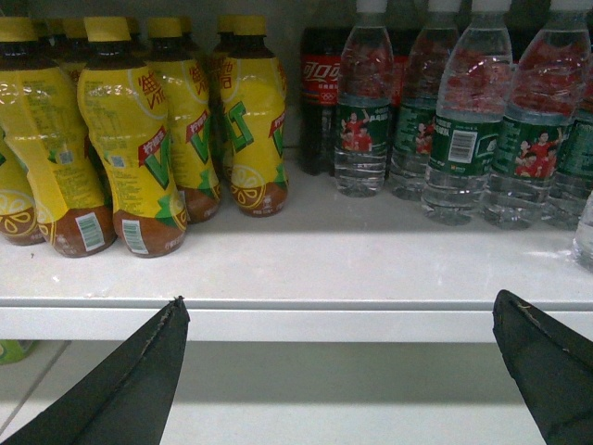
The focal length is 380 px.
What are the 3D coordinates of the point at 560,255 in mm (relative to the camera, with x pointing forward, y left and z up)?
(370, -257, -24)

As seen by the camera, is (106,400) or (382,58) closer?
(106,400)

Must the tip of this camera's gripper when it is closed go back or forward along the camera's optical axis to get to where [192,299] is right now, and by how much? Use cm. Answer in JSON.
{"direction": "forward", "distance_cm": 21.2}

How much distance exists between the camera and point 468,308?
31.5 cm

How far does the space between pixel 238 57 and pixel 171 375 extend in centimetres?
32.8

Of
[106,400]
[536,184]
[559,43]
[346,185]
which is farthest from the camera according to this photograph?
[346,185]

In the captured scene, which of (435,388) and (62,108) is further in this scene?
(435,388)

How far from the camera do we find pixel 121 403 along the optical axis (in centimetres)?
6.8

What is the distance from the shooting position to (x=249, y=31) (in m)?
0.35

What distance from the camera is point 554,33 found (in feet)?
1.07

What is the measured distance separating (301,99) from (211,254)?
0.25 metres

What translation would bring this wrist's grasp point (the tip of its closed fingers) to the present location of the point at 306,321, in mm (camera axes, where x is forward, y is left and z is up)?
(210, 7, -52)

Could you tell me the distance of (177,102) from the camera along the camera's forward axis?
1.143 feet

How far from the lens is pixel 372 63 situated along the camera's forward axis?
0.41 m

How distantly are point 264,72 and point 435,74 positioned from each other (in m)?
0.18

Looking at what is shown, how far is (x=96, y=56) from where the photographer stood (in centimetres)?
28.4

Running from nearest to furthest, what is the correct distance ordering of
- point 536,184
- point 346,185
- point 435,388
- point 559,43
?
point 559,43, point 536,184, point 346,185, point 435,388

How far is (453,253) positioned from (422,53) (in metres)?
0.21

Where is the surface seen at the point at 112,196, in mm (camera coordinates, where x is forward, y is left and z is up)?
(364, 188, 35)

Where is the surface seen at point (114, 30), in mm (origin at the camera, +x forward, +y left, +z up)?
(277, 143, 152)

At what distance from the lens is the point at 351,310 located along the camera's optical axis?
0.31m

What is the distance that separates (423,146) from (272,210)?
7.47 inches

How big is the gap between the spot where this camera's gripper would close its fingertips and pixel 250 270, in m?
0.26

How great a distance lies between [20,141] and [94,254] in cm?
11.8

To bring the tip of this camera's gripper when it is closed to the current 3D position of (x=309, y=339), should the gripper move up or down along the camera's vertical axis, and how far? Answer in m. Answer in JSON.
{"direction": "down", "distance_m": 0.069}

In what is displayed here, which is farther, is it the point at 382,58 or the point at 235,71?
the point at 382,58

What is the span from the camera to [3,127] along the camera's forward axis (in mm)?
294
